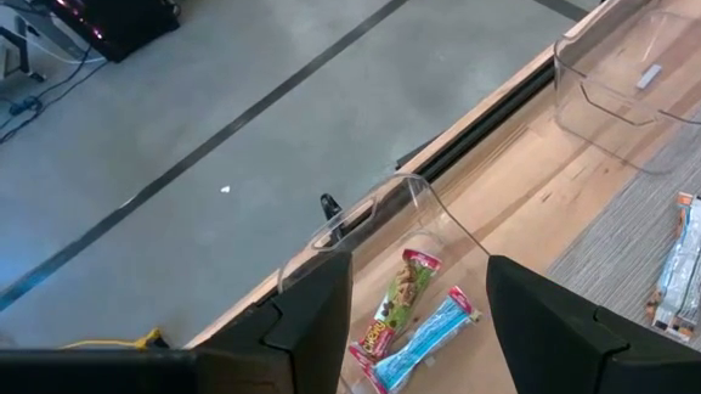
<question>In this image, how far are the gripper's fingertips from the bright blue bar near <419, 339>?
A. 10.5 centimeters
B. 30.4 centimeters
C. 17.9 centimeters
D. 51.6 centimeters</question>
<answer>B.</answer>
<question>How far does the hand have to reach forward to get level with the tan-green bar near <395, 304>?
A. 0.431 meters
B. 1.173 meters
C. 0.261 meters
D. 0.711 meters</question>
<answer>C.</answer>
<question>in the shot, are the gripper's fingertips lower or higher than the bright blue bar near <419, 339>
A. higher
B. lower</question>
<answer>A.</answer>
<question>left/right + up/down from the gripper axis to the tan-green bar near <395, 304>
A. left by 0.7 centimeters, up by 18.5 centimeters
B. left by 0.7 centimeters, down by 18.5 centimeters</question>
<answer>B.</answer>
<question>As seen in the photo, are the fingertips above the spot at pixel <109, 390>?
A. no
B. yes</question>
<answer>B.</answer>
